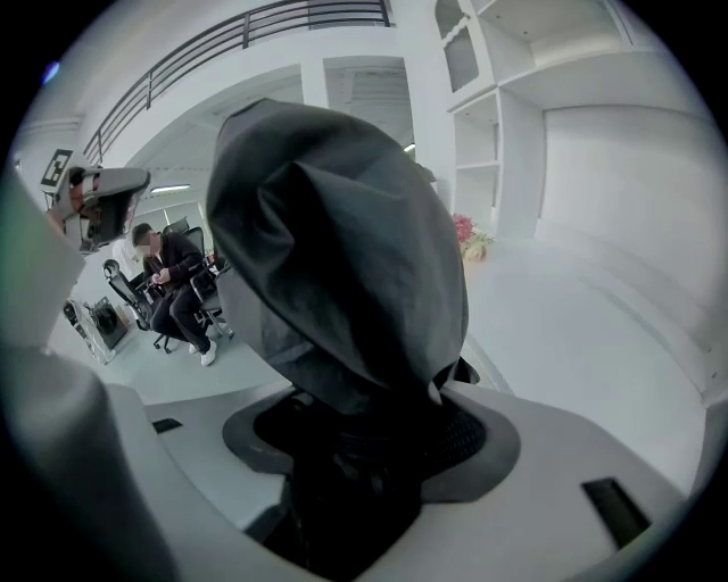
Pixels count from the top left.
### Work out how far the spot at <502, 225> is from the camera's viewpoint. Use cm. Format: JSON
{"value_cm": 46.7}

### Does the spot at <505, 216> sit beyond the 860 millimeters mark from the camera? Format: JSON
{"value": false}

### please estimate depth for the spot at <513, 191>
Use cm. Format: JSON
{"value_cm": 41.0}

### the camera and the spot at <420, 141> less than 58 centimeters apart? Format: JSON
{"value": false}

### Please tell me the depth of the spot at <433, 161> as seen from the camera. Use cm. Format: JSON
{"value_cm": 111.6}

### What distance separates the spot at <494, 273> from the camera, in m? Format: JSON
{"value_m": 0.306}

